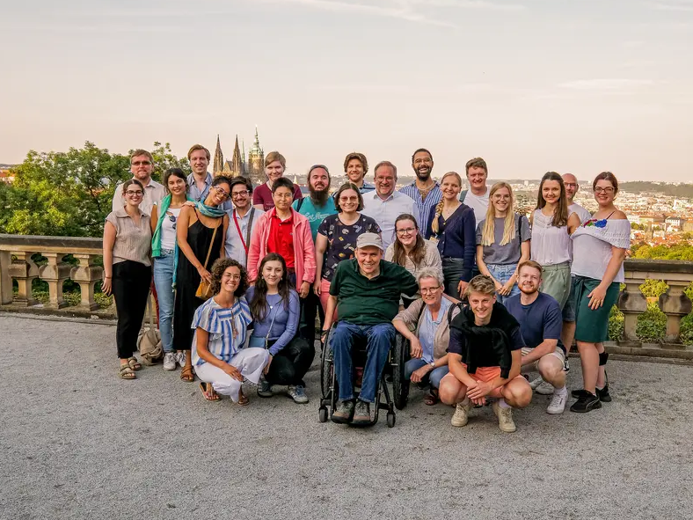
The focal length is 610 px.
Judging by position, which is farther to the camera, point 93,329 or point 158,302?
point 93,329

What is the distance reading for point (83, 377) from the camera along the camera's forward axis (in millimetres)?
5422

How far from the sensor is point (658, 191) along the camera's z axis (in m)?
32.4

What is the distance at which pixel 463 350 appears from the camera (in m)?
4.38

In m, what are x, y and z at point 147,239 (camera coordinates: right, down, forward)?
(-1.85, -0.19, 5.71)

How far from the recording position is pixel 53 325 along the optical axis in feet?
23.7

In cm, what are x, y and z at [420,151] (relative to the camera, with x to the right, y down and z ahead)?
(72, -105, 589)

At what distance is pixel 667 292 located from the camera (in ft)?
19.9

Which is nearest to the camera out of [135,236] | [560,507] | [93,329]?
[560,507]

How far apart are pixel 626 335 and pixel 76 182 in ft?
119

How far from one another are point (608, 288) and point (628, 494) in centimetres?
184

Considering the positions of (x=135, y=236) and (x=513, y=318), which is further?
(x=135, y=236)

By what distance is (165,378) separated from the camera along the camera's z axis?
5.43 m

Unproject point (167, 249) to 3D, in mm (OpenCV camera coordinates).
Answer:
(-1646, -97, 5659)

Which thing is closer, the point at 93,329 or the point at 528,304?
the point at 528,304

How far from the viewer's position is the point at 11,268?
25.9ft

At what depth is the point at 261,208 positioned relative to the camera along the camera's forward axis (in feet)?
19.2

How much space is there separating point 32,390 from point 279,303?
84.2 inches

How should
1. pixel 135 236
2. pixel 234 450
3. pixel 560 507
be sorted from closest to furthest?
pixel 560 507, pixel 234 450, pixel 135 236

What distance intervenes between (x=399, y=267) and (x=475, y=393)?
1164 millimetres

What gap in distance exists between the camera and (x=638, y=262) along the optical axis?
19.8 feet

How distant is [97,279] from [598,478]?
6.14 metres

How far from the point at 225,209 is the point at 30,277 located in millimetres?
3612
